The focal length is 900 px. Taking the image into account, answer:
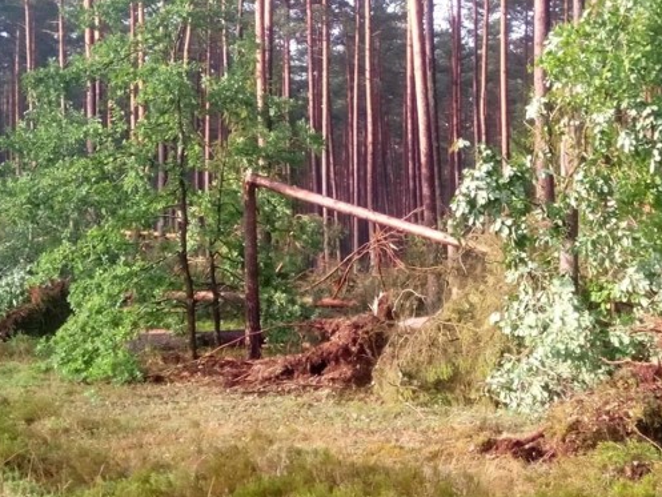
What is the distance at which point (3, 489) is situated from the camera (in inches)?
273

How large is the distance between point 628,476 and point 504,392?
108 inches

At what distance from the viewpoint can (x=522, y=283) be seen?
9382mm

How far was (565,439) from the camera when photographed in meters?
7.72

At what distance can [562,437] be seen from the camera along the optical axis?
25.4 feet

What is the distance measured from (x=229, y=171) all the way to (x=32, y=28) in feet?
90.6

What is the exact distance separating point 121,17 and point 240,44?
1.94 m

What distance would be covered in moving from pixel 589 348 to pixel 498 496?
2942 mm

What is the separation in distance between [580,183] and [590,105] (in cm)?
79

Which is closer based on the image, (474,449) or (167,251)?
(474,449)

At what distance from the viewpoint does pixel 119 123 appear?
13.4 metres

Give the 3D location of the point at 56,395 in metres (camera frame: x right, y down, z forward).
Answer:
(-3.48, 1.86, 11.46)

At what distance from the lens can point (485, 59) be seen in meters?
29.7

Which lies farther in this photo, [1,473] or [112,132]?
[112,132]

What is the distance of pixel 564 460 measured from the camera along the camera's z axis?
24.5 ft

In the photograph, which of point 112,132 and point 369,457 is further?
point 112,132

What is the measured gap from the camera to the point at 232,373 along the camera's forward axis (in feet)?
40.9

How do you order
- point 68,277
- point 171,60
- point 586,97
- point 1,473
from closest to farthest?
point 1,473, point 586,97, point 171,60, point 68,277

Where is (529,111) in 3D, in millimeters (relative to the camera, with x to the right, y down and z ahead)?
(2103, -1454, 9470)

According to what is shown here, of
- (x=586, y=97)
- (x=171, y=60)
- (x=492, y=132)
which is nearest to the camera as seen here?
(x=586, y=97)

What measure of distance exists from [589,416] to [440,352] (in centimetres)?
291

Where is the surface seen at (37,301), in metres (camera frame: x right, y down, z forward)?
(-5.38, 0.98, 16.57)

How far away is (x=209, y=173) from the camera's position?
577 inches
